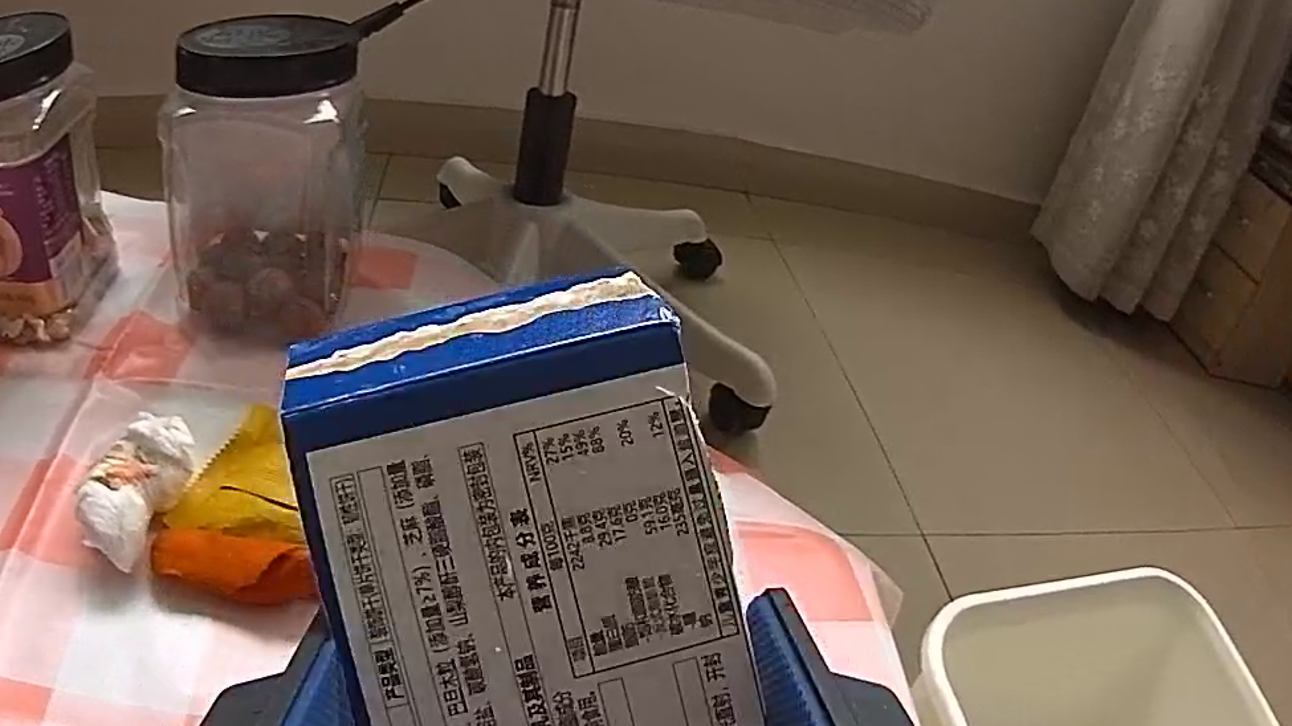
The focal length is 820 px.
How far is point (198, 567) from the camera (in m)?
0.29
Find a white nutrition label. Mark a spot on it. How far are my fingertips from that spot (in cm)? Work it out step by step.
Where the fingertips would meet: at (556, 622), depth ≈ 13.1 cm
White nutrition label: at (541, 611), depth ≈ 10.3 cm
Forward = object depth − fingertip depth = 10.3 − 13.1 = -2.8 cm
Right of the fingertips ≈ -0.2 cm
Down from the fingertips ≈ -0.9 cm
Total distance = √(forward² + right² + down²) = √((-2.8)² + (-0.2)² + (-0.9)²) = 2.9 cm
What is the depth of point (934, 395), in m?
0.96
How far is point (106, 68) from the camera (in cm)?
108.3
